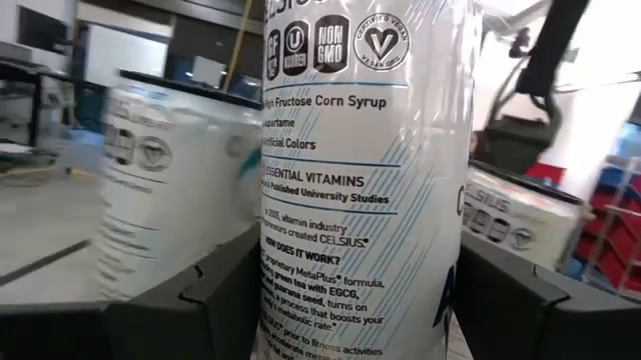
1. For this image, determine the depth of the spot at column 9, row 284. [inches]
58.8 in.
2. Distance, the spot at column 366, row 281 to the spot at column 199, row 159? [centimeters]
6.8 cm.
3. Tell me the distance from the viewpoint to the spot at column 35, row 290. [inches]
59.2 in.
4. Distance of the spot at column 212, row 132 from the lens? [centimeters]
10.9 cm.
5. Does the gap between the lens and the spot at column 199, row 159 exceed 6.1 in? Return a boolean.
False
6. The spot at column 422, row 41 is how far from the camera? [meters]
0.074 m.
